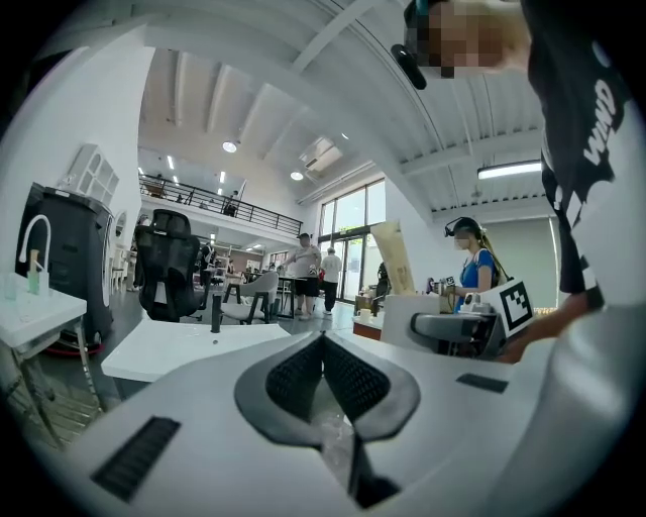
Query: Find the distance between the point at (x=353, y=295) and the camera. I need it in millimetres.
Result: 4898 millimetres.
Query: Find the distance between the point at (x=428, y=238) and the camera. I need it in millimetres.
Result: 3170 millimetres.
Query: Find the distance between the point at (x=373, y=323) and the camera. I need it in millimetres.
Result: 1090 millimetres.
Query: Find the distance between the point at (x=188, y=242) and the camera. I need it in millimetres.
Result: 810 millimetres.
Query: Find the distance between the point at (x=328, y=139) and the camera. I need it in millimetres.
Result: 4101 millimetres.
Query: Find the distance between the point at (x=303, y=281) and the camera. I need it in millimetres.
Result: 2711 millimetres.
